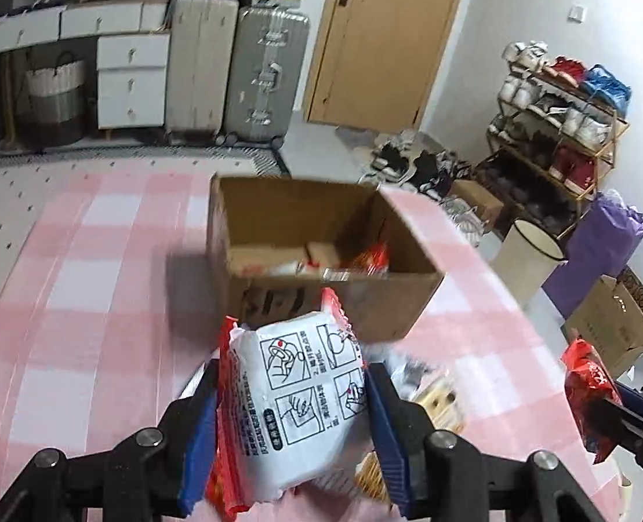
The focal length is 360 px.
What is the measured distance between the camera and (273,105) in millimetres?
2105

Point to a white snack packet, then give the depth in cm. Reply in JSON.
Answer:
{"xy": [301, 408], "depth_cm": 10.4}

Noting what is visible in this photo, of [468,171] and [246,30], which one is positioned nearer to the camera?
[246,30]

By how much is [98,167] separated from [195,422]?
208.4cm

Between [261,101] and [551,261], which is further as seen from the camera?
[261,101]

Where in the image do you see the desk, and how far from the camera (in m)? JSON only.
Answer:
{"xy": [87, 321], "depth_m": 0.352}

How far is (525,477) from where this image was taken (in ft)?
0.207

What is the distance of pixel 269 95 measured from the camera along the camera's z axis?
80.63 inches

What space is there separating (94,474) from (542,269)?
5.563 feet

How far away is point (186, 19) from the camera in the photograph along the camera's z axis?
159.8 centimetres

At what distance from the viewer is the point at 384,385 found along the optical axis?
0.102m

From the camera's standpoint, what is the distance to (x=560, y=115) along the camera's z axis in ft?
5.175

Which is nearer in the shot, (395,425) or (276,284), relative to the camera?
(395,425)

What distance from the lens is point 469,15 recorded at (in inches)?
89.96

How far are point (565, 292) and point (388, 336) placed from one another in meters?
1.746

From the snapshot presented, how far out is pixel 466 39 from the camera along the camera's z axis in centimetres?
238.2

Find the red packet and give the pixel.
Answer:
(588, 396)

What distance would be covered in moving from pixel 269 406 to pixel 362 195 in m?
0.465

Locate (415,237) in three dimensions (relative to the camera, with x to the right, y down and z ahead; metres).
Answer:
(0.115, -0.029, 0.427)

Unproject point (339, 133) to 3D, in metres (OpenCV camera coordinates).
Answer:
(0.154, -1.031, 2.773)
